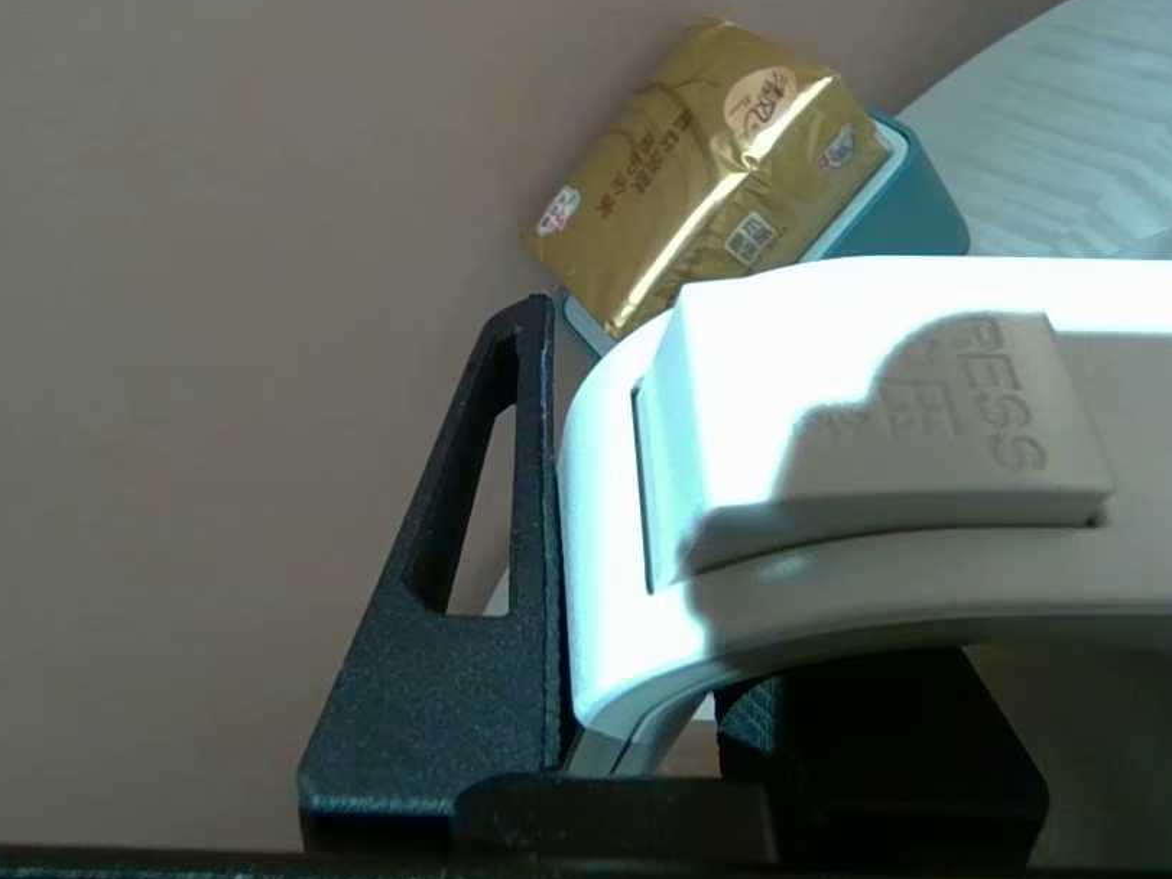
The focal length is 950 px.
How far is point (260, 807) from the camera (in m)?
0.640
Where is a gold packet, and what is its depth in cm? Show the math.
Position in the image: (736, 158)
Endpoints: (590, 314), (815, 63)
Span in pixels = sqrt((815 - 590)^2 + (314 - 63)^2) = 337 px
True span ≈ 14.4 cm
Depth = focal length * true span / span in pixels = 950 * 14.4 / 337 = 40.6 cm
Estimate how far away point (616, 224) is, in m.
0.428
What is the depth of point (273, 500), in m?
0.496
